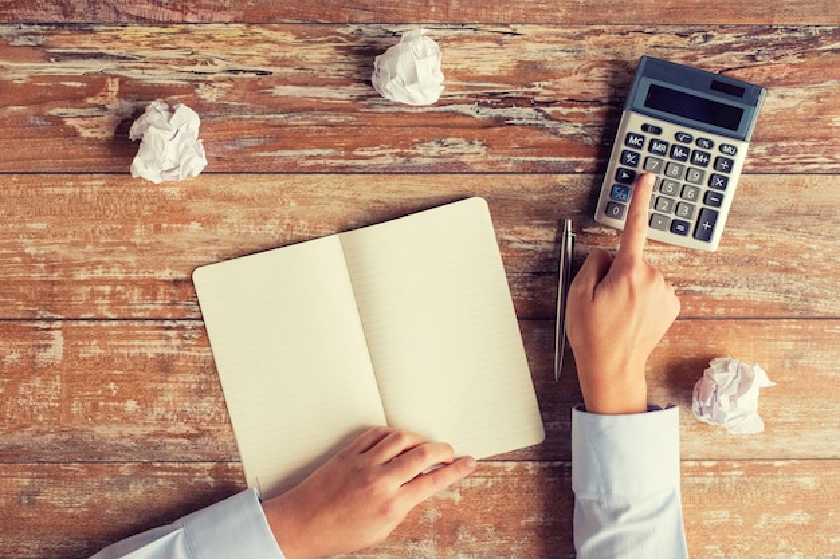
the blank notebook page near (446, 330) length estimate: 8.5 in
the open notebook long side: 10.2 in
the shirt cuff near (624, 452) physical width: 3.5 in
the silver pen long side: 5.4 in
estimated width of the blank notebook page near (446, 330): 5.0 in
